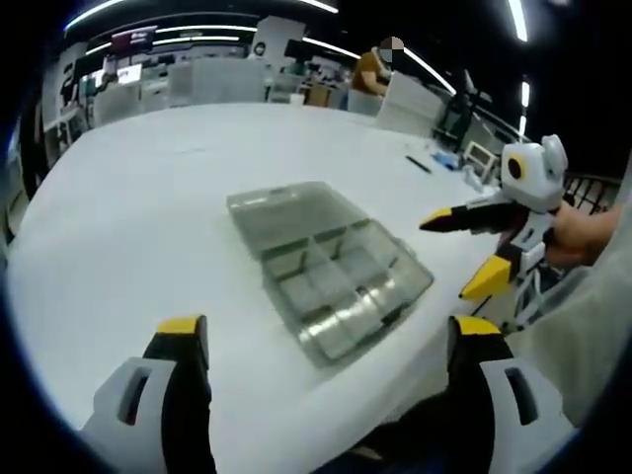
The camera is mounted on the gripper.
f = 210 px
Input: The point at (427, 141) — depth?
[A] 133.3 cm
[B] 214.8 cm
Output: [A] 133.3 cm
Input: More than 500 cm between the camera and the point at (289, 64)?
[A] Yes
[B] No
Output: [B] No
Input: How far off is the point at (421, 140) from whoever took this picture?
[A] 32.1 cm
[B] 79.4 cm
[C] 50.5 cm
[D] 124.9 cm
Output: [D] 124.9 cm
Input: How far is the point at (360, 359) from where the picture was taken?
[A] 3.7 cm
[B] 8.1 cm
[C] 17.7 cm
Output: [C] 17.7 cm
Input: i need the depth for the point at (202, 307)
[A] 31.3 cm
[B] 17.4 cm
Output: [B] 17.4 cm
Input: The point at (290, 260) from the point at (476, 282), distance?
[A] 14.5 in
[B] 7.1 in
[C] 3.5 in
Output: [B] 7.1 in
